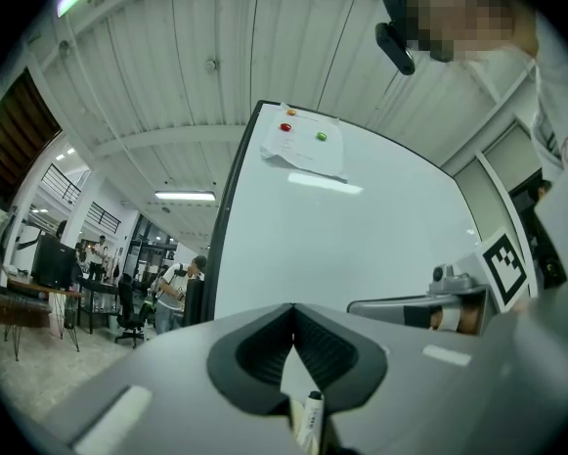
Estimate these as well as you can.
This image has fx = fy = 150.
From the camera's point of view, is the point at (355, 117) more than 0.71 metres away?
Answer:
yes
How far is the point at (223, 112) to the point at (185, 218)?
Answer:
approximately 2.47 metres
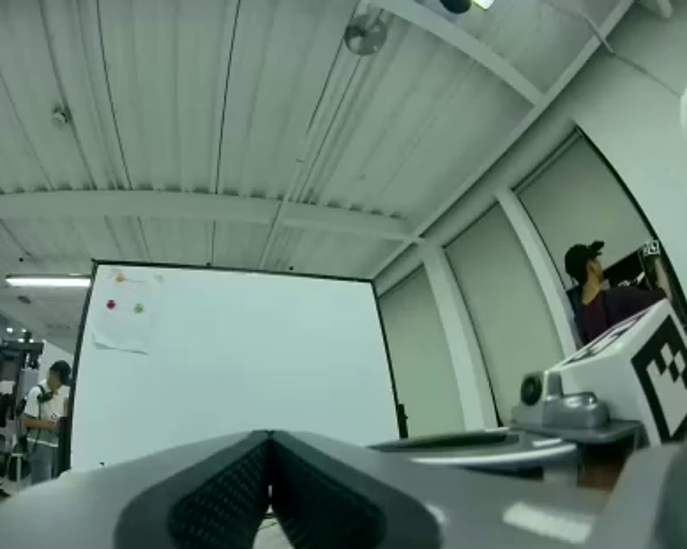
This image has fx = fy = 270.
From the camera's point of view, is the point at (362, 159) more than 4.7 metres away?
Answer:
no
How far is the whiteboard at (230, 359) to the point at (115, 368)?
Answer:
approximately 0.35 metres
